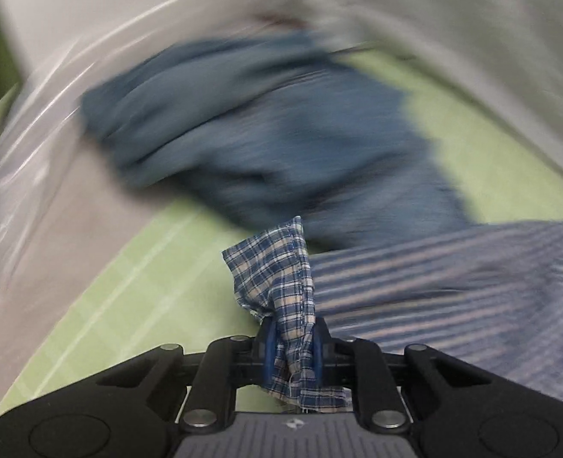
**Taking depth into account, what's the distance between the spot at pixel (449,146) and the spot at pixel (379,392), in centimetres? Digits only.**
35.1

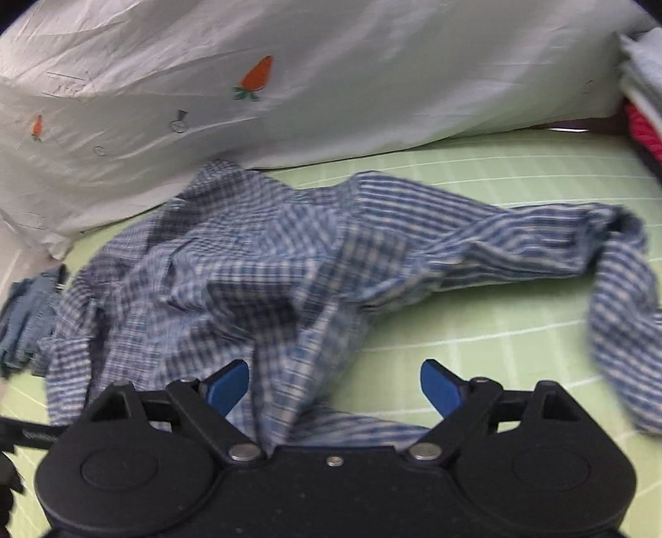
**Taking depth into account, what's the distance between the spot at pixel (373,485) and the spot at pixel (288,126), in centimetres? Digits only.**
40.6

